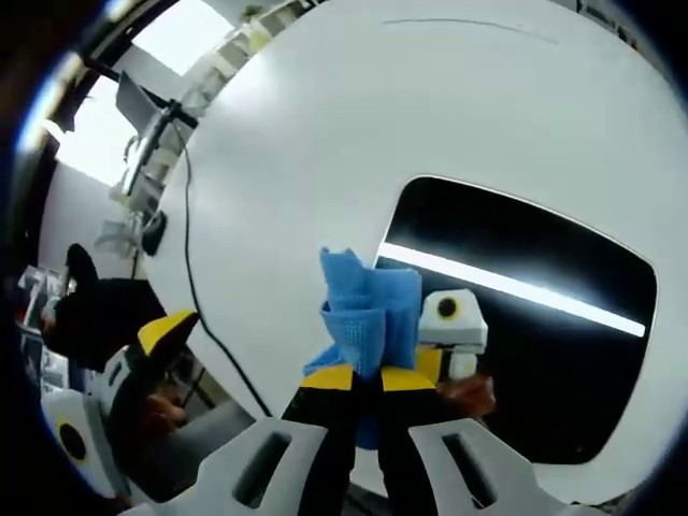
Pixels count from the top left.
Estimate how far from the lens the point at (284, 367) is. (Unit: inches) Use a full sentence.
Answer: Measured from the camera, the point at (284, 367) is 6.3 inches away.
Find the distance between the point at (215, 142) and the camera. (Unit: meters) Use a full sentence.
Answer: The camera sees the point at (215, 142) at a depth of 0.300 meters.
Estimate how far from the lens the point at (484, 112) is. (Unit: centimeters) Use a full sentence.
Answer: The distance between the lens and the point at (484, 112) is 13.4 centimeters.
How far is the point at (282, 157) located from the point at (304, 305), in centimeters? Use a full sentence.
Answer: The actual distance between the point at (282, 157) and the point at (304, 305) is close to 15.3 centimeters.
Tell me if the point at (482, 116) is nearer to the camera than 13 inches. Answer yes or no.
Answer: yes
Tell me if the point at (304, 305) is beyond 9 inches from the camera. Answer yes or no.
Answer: no
